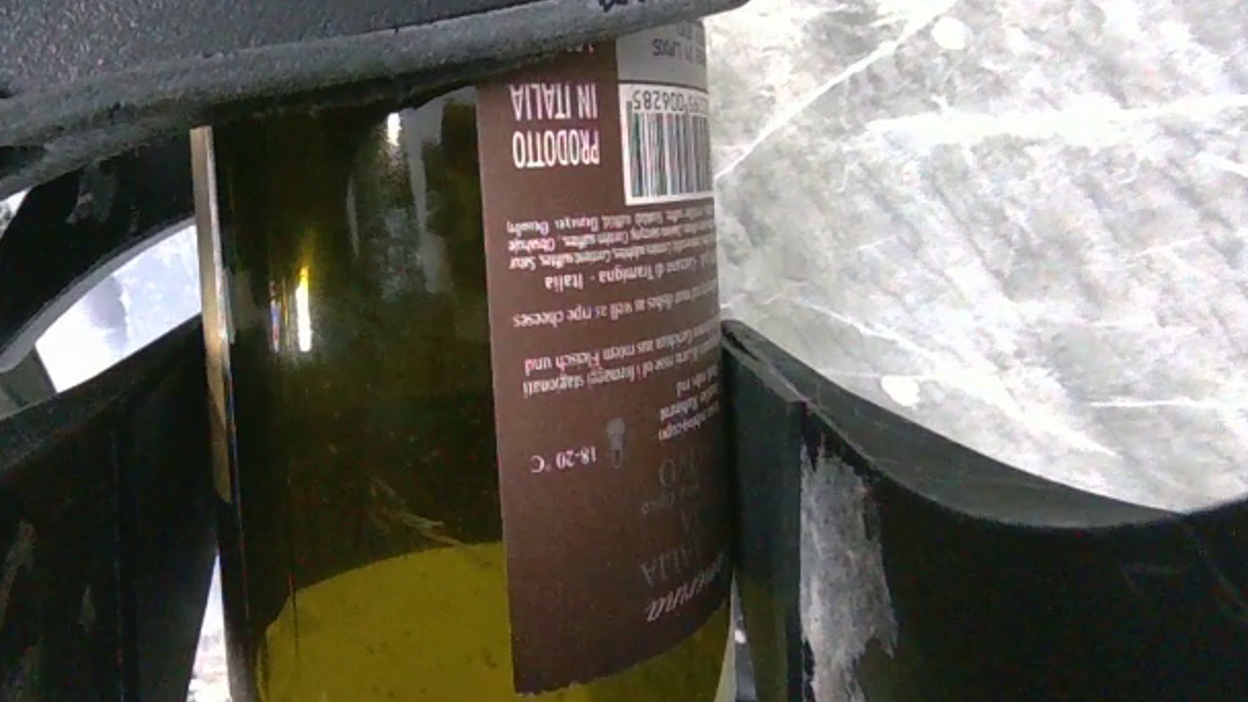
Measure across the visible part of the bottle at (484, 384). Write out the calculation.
Physical size ≈ 6.1 cm
Edges: (219, 402), (717, 370)
Apparent size = √((717 - 219)² + (402 - 370)²) = 499 px
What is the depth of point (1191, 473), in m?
0.23
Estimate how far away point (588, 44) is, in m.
0.09
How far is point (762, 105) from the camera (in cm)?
27.3
